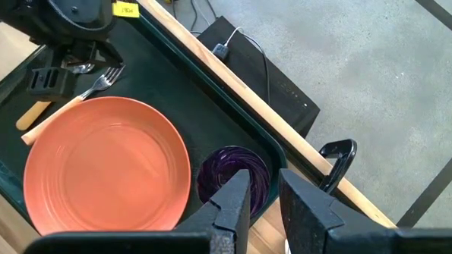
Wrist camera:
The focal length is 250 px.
Query: does the gripper need to shift right to line up with the fork @ [107, 79]
(Y/N)
Result: N
Query: How far ahead of the fingertips, along the approach axis, is the fork @ [107, 79]? Report lengths in centimetres. Answer in a sentence.
Result: The gripper's remaining advance to be level with the fork @ [107, 79] is 32.9 centimetres.
